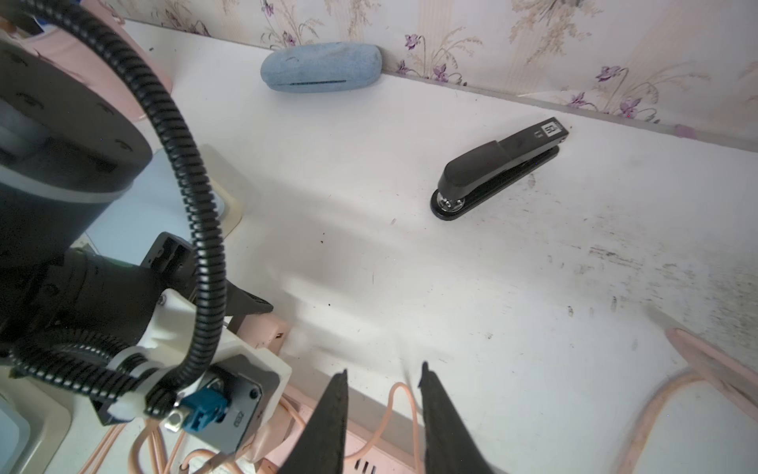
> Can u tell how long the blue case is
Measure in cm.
I'd guess 15.9cm.
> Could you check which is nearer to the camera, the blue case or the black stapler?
The black stapler, it seems.
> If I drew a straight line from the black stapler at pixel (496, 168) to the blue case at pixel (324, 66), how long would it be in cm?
About 24.3cm apart.
